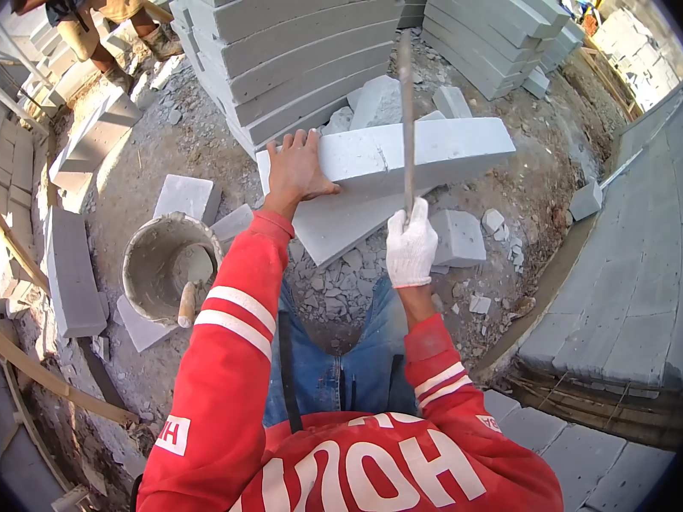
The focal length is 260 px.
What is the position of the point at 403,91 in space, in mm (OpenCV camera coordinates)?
(96, -244, 328)

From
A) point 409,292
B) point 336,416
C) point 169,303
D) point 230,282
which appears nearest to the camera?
point 230,282

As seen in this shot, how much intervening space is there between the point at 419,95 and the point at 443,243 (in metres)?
0.746

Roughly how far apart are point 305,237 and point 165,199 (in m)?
0.524

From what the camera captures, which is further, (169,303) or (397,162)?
(169,303)

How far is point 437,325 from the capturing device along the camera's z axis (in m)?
0.394

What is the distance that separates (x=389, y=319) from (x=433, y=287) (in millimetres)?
367

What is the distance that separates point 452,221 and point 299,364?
23.78 inches

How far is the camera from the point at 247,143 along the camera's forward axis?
75.3cm

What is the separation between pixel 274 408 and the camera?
45.3cm

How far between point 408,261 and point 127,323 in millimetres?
902

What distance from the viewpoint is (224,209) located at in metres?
0.837

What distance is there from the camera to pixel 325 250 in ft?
2.153

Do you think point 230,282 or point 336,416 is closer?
point 230,282

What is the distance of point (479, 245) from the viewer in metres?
0.806

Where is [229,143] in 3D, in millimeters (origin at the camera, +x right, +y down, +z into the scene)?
(-425, -428, 870)

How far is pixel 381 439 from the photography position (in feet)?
0.900

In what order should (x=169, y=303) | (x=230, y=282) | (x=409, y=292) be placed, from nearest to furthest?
(x=230, y=282) → (x=409, y=292) → (x=169, y=303)

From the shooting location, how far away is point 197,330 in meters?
0.241

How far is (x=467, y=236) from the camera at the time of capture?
78.4 cm

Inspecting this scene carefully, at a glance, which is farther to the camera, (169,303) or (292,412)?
(169,303)

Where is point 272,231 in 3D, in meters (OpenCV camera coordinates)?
(-0.091, -0.032, 0.336)

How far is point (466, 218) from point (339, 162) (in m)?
0.543
